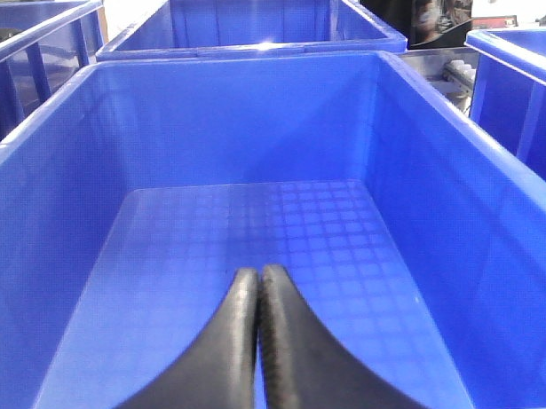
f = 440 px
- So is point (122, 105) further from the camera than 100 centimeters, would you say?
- no
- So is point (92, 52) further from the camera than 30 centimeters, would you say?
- yes
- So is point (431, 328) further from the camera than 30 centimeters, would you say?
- yes
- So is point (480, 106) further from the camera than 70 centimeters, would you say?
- no
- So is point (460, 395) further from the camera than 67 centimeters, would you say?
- no
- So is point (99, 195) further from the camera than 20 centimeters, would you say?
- yes
